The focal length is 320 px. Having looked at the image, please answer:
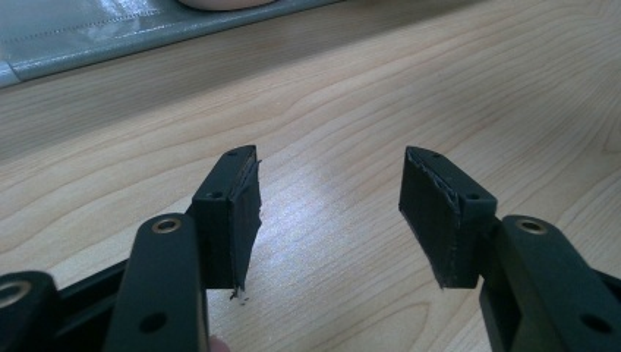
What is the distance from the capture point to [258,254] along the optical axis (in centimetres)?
13.9

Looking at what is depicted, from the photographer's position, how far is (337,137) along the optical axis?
7.07 inches

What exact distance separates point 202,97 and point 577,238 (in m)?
0.222

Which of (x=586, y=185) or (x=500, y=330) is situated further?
(x=586, y=185)

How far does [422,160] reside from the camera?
97mm

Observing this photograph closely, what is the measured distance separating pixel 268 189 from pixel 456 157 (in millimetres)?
113

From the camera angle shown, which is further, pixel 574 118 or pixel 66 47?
pixel 574 118

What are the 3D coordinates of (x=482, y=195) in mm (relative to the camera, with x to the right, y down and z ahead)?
(42, 5, 77)

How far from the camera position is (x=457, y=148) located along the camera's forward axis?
0.191 meters

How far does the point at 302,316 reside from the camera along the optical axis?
13.0 centimetres

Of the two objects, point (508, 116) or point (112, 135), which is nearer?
point (112, 135)

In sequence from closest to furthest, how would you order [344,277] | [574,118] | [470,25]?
[344,277], [574,118], [470,25]

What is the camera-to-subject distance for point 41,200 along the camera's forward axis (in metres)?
0.134

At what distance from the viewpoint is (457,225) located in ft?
0.254

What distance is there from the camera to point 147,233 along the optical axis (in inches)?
2.79

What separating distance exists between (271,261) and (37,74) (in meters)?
0.155

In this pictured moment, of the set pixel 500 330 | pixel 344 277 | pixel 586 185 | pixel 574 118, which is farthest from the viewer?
pixel 574 118

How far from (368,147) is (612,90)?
22.7 cm

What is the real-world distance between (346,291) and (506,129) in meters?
0.155

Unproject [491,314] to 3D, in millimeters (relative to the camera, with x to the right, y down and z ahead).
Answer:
(40, 31, 70)

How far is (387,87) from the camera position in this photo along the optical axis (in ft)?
0.680

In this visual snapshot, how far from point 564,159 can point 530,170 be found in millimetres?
32

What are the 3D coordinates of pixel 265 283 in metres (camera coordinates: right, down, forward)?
(-0.018, 0.046, 0.133)
